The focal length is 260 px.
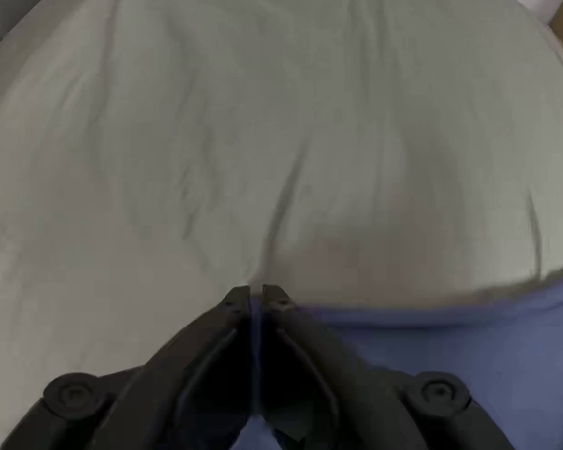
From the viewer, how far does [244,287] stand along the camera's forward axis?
0.114m

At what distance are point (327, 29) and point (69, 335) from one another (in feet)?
0.964

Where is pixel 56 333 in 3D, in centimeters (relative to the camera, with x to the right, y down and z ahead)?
(-12.7, 7.1, 10.6)

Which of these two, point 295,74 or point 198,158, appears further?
point 295,74

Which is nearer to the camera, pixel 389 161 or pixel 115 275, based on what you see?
pixel 115 275

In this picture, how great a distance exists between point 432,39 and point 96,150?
319mm

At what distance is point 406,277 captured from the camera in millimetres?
131

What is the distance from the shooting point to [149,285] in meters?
0.120

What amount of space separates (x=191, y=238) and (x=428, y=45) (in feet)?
0.882

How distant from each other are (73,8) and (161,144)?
0.340 m

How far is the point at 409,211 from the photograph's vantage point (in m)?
0.140

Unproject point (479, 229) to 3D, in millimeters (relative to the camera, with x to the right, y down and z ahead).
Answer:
(132, 8, 141)

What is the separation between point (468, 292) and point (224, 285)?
14.2cm

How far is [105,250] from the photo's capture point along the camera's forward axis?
121 millimetres

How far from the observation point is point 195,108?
0.483 feet

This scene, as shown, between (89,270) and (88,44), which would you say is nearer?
(89,270)

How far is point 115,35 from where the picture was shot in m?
0.167

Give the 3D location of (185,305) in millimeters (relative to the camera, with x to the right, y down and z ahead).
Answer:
(-47, 41, 120)

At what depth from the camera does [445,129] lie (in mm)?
158

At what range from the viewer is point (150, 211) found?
129 millimetres

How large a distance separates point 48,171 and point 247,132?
146 mm
